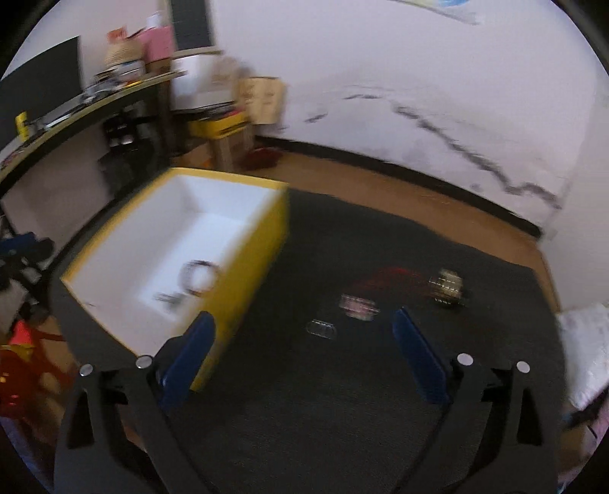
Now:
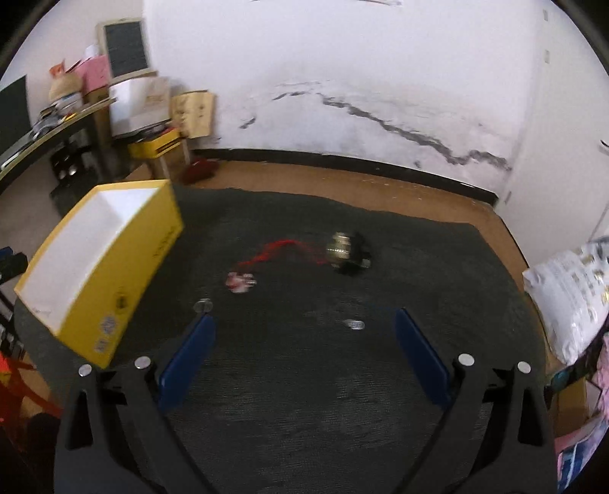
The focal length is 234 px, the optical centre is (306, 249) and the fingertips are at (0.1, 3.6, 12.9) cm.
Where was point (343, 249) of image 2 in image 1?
[453, 287]
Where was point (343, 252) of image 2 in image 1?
[452, 290]
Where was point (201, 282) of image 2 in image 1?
[319, 303]
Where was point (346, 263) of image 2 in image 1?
[454, 301]
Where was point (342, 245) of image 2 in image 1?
[452, 284]
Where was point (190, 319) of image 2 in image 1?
[317, 344]
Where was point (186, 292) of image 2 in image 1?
[305, 313]
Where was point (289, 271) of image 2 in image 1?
[401, 301]
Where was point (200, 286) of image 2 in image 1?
[318, 308]
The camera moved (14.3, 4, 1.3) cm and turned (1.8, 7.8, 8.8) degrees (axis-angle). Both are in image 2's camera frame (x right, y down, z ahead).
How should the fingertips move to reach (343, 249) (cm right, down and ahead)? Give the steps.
In image 1: (453, 287)
Lens distortion: too large to triangulate
Depth by eye ≈ 33.3 cm
Right of the camera = (x - centre x) * depth / focal length = (343 - 306) * 33.3 / 234 = 5.3 cm
Down from the camera = (y - centre y) * depth / focal length = (249 - 249) * 33.3 / 234 = 0.0 cm
Offset = (right, down, depth) - fingertips = (5.3, 0.0, 33.3) - (0.1, 3.6, 12.9) = (5.2, -3.6, 20.4) cm
Between the fingers? no
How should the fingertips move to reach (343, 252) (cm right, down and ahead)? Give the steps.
In image 1: (452, 290)
Lens distortion: too large to triangulate
Depth by eye ≈ 33.1 cm
Right of the camera = (x - centre x) * depth / focal length = (343 - 306) * 33.1 / 234 = 5.2 cm
Down from the camera = (y - centre y) * depth / focal length = (252 - 249) * 33.1 / 234 = 0.4 cm
Offset = (right, down, depth) - fingertips = (5.2, 0.4, 33.1) - (0.1, 3.6, 12.9) = (5.1, -3.2, 20.2) cm
Between the fingers? no
